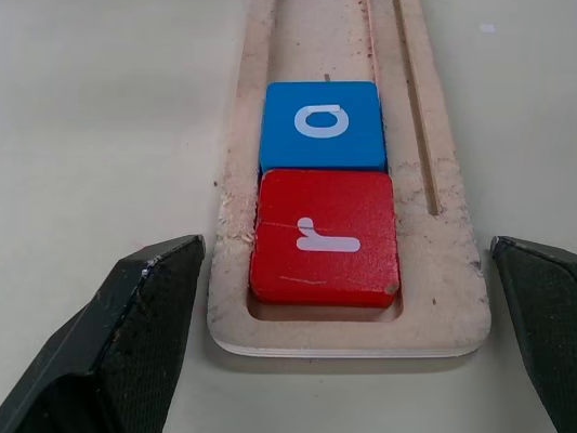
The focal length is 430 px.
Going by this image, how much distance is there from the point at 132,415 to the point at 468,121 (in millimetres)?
105

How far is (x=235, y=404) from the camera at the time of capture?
3.21 inches

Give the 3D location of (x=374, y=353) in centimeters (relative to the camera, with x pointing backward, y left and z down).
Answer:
(-8.2, -1.6, 2.6)

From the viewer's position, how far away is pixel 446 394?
8.0cm

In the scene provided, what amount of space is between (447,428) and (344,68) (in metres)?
0.096

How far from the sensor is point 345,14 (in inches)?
5.51

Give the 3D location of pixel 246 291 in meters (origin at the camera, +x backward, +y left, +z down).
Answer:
(-0.089, 0.009, 0.015)

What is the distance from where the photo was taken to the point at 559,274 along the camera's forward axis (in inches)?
2.89

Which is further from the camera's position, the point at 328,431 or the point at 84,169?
the point at 84,169

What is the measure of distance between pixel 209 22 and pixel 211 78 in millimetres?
27

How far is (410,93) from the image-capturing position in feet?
0.386

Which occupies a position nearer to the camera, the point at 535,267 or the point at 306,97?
the point at 535,267

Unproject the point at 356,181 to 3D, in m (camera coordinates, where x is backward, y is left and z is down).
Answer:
(-0.096, -0.015, -0.008)

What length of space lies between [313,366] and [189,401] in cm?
2.4

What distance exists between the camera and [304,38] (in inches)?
5.26

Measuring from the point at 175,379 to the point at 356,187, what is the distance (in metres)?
0.054

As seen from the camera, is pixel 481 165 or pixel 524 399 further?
pixel 481 165

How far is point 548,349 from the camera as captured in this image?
75 millimetres

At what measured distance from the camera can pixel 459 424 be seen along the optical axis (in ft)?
0.254

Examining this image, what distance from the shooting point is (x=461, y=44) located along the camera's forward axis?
0.133 metres

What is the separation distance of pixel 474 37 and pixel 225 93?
0.267 feet
